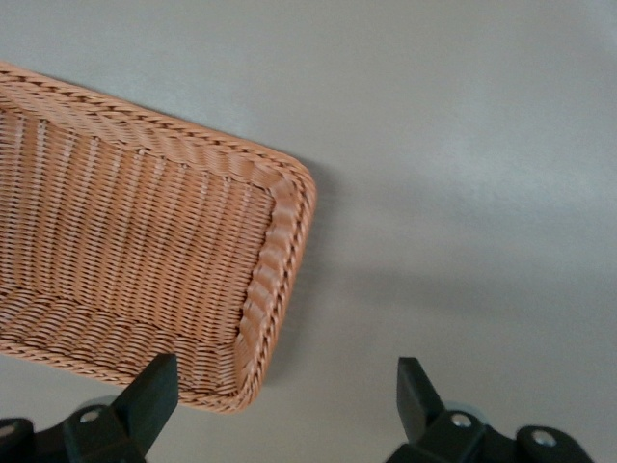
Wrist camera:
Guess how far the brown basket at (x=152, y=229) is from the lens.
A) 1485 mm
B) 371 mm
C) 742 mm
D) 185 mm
B

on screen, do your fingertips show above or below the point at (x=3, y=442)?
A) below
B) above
B

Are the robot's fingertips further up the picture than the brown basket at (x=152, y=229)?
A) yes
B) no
B

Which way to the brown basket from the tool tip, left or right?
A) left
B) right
A

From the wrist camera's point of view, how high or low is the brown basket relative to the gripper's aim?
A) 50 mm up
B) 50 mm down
A

